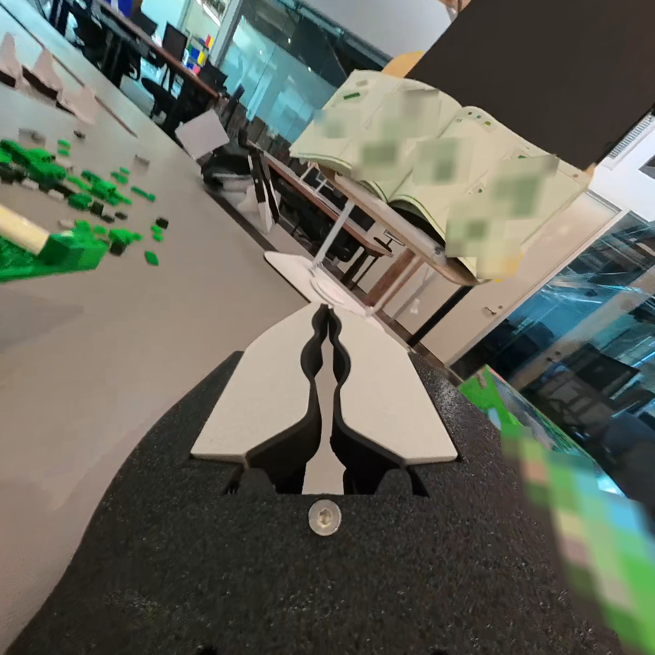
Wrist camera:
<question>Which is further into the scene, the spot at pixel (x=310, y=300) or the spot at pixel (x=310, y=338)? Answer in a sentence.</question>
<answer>The more distant is the spot at pixel (x=310, y=300).</answer>
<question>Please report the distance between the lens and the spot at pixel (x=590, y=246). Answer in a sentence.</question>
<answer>I'd estimate 316.5 cm.</answer>
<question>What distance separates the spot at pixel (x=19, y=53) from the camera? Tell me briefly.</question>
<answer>53.7 cm from the camera.</answer>
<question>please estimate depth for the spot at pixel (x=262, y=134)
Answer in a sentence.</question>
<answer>Its depth is about 452.8 cm.</answer>
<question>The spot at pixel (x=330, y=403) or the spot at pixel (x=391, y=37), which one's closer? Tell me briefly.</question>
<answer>Looks like the spot at pixel (x=330, y=403).</answer>
